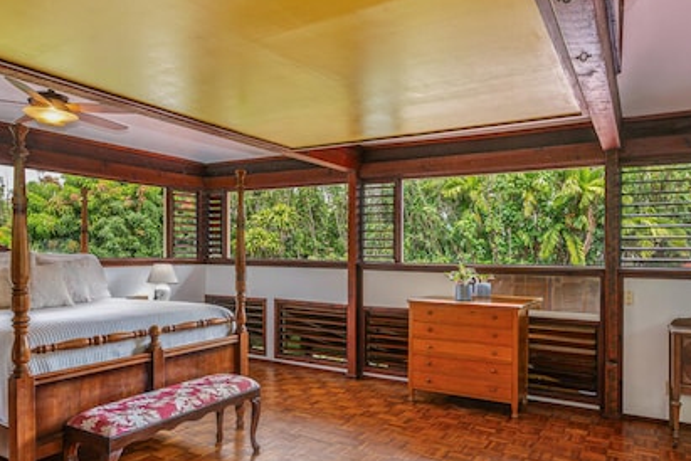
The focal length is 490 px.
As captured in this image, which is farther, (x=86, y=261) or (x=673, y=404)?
(x=86, y=261)

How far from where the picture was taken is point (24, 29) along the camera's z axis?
6.50 ft

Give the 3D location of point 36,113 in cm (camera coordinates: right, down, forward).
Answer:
(-176, -66, 307)

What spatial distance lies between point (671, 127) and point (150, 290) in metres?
5.01

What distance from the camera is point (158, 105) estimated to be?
2983mm

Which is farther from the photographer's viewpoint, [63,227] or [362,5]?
[63,227]

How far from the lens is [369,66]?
7.45ft

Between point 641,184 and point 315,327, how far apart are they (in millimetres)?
3448

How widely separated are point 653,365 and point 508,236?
1.86m

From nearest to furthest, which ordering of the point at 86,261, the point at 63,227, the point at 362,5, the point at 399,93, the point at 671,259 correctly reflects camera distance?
the point at 362,5 < the point at 399,93 < the point at 671,259 < the point at 86,261 < the point at 63,227

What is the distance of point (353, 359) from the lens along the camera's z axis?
16.2ft

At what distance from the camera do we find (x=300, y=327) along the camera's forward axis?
5.50 meters

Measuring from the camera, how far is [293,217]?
602cm

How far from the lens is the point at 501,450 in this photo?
3039mm

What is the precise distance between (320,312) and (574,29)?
4.18 metres

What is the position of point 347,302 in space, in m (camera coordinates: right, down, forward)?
(0.03, 0.77, 5.16)

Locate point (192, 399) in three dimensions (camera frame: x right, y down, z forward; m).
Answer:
(-0.85, 0.96, 2.79)

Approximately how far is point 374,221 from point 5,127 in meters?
3.27

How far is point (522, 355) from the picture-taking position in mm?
3782

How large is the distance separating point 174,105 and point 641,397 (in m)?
3.87

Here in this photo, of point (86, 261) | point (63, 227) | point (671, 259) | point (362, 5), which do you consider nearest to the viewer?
point (362, 5)

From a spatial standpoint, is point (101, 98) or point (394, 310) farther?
point (394, 310)

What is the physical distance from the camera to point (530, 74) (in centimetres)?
229
